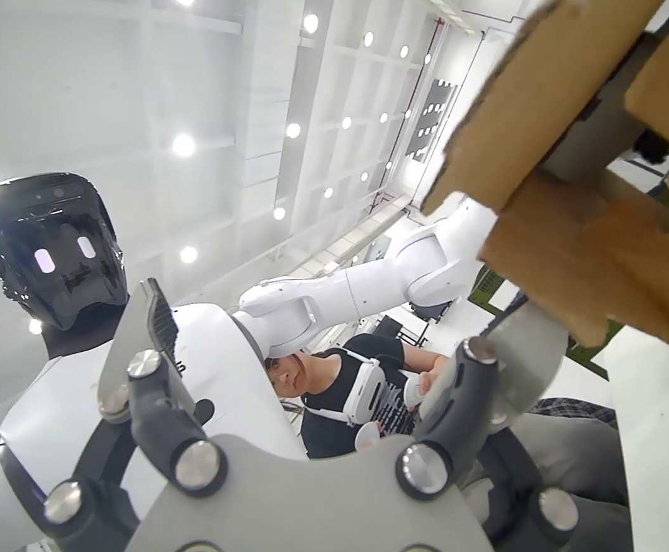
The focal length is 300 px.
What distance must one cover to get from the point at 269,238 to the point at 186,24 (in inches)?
125.47

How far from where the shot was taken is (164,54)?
10.135 ft

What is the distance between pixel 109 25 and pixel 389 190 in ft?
18.653

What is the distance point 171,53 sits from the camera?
10.285ft

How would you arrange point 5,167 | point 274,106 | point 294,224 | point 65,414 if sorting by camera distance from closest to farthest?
1. point 65,414
2. point 5,167
3. point 274,106
4. point 294,224

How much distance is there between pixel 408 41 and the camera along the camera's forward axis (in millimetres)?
5305

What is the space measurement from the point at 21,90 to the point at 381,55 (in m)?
5.091

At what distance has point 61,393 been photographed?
0.294 metres

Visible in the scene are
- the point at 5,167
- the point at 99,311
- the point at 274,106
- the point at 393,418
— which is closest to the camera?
the point at 99,311

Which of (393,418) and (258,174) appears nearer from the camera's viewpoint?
(393,418)

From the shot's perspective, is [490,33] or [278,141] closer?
[278,141]

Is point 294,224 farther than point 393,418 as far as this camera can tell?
Yes

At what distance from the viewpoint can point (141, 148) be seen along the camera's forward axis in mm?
3379

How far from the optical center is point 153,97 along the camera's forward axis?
10.548 ft

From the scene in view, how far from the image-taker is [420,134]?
6.365 metres

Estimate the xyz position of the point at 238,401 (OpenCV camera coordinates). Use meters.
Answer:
(-0.112, 0.144, 0.350)

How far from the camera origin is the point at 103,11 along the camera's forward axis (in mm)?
2521

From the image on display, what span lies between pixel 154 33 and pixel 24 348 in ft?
12.092

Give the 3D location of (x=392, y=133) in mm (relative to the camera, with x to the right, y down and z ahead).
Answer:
(1259, -3147, 6443)

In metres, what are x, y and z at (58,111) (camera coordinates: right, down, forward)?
(-2.753, -1.634, 2.652)

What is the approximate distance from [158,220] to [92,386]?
4246 mm

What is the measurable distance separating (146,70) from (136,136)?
741 millimetres

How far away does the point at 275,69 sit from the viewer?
3.865 metres
